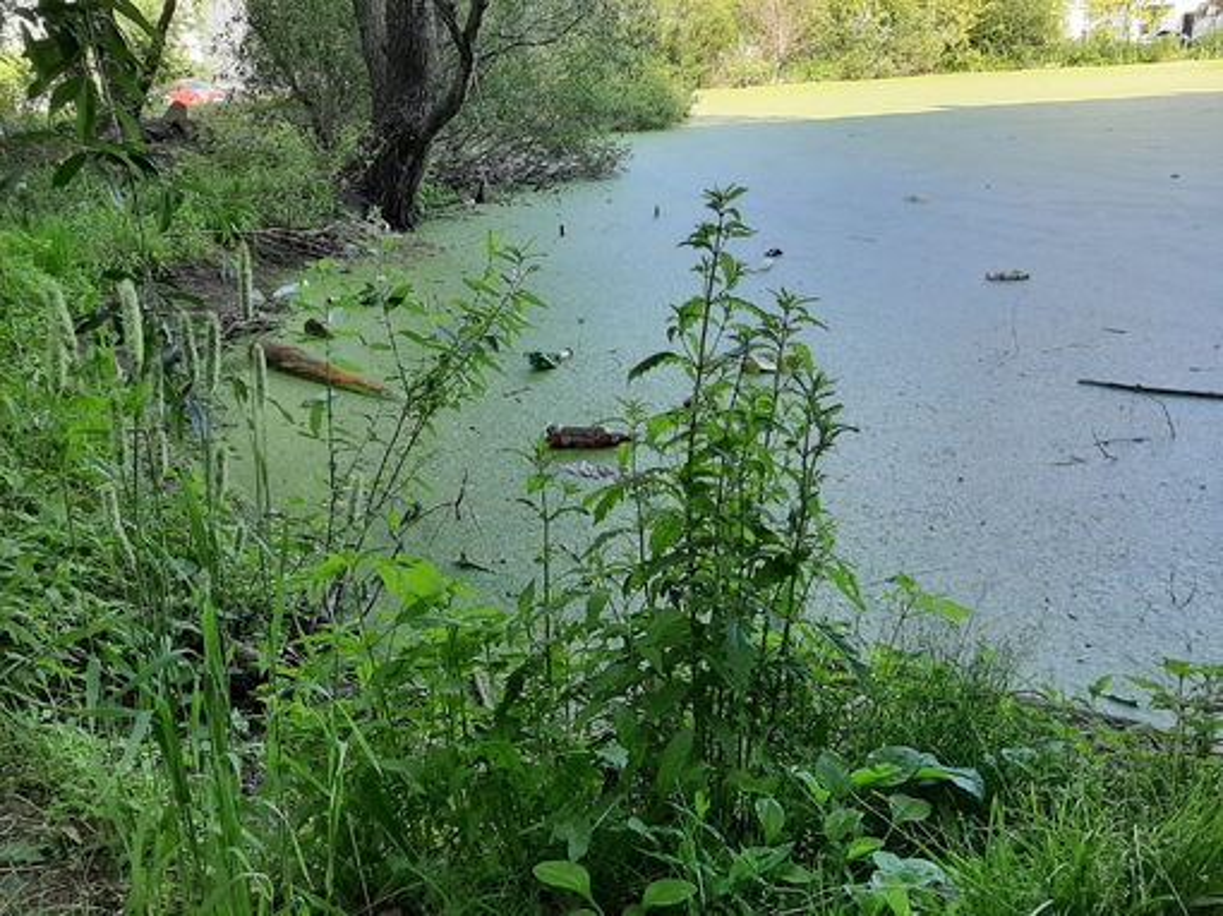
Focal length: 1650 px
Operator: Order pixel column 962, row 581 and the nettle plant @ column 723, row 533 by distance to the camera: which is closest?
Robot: nettle plant @ column 723, row 533
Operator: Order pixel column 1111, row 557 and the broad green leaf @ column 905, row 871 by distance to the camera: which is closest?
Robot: broad green leaf @ column 905, row 871
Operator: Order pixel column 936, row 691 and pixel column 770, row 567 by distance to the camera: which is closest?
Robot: pixel column 770, row 567
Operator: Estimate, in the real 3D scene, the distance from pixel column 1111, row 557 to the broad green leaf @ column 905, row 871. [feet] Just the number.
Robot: 6.9
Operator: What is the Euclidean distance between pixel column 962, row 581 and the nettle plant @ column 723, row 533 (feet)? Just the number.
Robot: 5.2
